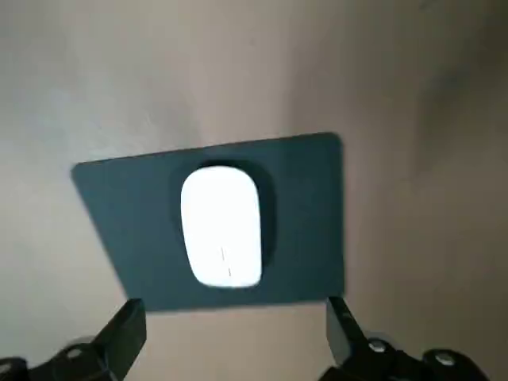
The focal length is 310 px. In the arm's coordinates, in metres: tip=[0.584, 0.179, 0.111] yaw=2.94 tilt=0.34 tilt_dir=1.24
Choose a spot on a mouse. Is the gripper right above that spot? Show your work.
Mouse: at (222, 224)
Where the gripper would land: (249, 213)
Offset right in the picture ≈ -0.021 m
Offset up in the picture ≈ -0.010 m
Picture right, in the arm's axes = (cos(yaw), sin(yaw)) = (cos(2.94), sin(2.94)) = (-0.980, 0.200)
Picture up, in the arm's axes = (-sin(yaw), cos(yaw)) = (-0.200, -0.980)
Move = offset right × picture right + offset up × picture up = -0.021 × (-0.980, 0.200) + (-0.010) × (-0.200, -0.980) = (0.023, 0.006) m
Target = tip + move = (0.584, 0.179) + (0.023, 0.006) = (0.607, 0.185) m
Length of the move = √(0.023² + 0.006²) = 0.024 m
Lined up (within 0.02 m)? 0.024 ≥ 0.02, so no
